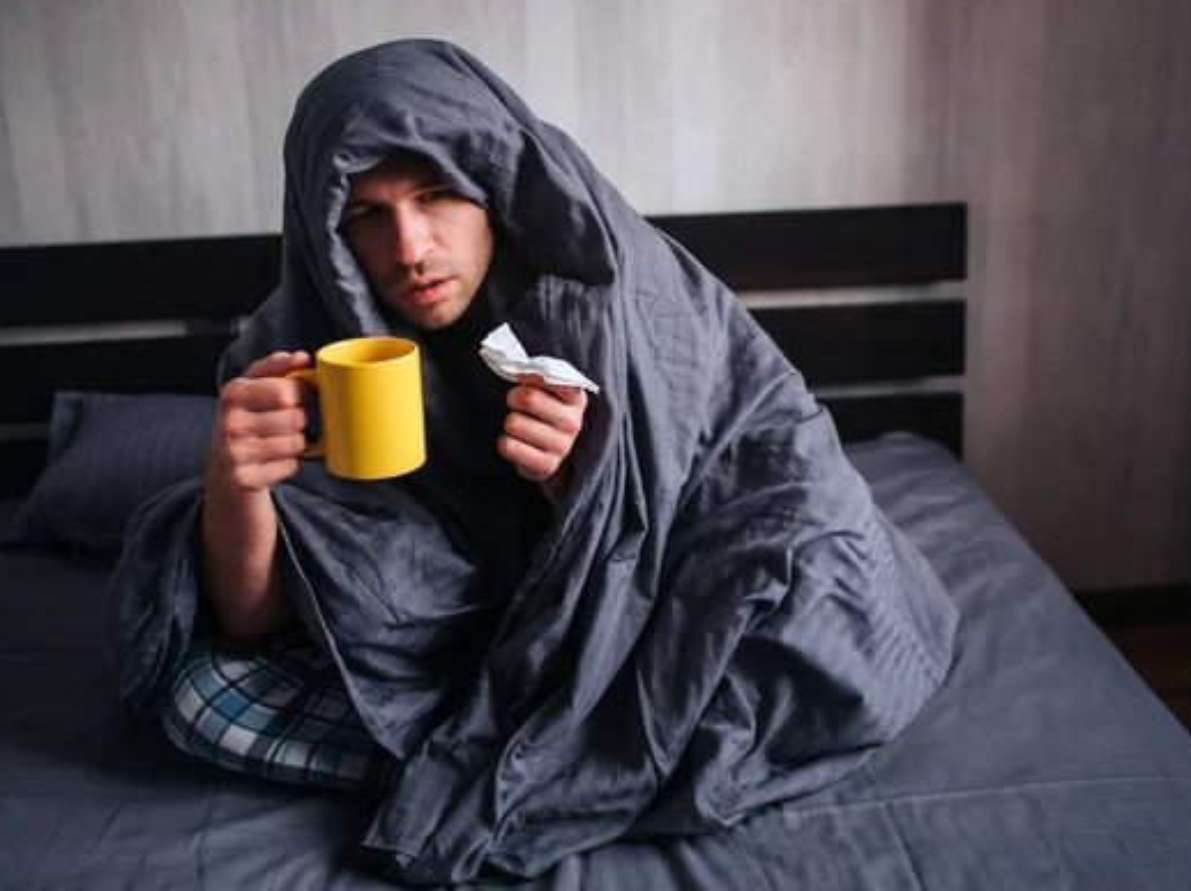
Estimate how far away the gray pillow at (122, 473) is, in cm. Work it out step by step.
Edges: (7, 544), (215, 399)
True size ≈ 40.0 cm
Apparent size = sqrt((215 - 7)^2 + (544 - 399)^2) = 254 px
Focal length ≈ 1250 px
Distance from the camera = focal length * true size / apparent size = 1250 * 40.0 / 254 = 196.9 cm
